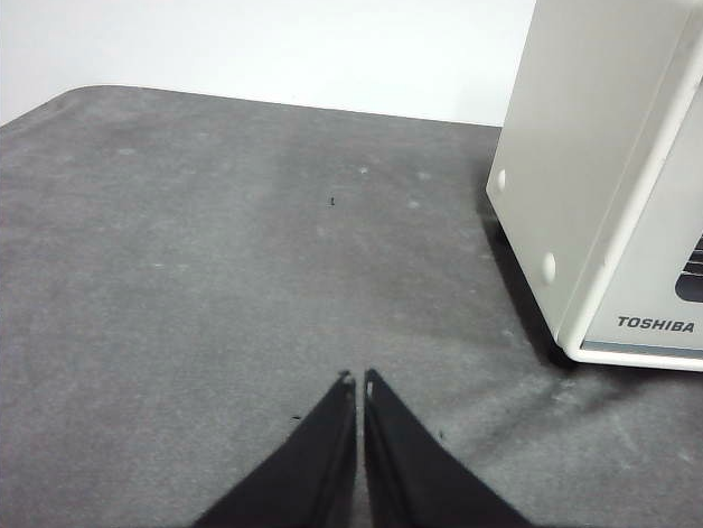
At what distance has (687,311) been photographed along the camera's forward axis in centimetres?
25.5

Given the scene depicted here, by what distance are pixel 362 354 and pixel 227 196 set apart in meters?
0.22

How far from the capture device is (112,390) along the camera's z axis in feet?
0.86

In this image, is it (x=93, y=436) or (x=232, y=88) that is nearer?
(x=93, y=436)

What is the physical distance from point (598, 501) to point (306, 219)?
29.1 cm

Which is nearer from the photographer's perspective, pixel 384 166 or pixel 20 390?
pixel 20 390

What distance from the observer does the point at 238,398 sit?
266 mm

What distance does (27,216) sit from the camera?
0.40 m

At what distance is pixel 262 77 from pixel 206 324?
0.46 metres

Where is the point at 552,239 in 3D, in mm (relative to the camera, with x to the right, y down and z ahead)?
(117, -14, 295)

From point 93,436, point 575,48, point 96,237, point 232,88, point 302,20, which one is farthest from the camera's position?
point 232,88

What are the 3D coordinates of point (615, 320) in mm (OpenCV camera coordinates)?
(135, 29, 259)

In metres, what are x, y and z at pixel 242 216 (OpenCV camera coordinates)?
(-0.091, -0.039, 0.425)

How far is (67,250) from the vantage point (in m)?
0.36

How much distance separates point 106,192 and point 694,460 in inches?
17.83

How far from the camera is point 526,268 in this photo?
33.2 cm

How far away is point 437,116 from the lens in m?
0.70

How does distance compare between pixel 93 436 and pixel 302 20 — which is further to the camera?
pixel 302 20

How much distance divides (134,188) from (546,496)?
0.39 m

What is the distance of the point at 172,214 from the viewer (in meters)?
0.42

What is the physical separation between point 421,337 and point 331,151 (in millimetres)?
309

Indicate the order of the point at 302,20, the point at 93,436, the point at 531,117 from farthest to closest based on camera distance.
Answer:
the point at 302,20, the point at 531,117, the point at 93,436

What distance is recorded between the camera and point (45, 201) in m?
0.42
